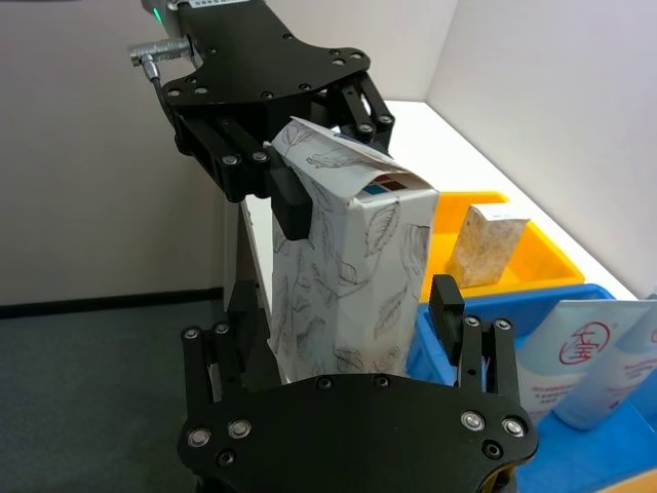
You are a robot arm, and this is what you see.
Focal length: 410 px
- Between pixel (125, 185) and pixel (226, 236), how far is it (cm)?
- ~29.1 centimetres.
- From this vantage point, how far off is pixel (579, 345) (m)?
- ~0.268 metres.
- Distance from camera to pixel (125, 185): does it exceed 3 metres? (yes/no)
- No.
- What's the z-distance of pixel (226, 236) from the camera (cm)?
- ~115.7 centimetres.
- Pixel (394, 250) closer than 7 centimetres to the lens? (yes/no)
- No.
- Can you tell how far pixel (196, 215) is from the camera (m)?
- ~1.119 metres.
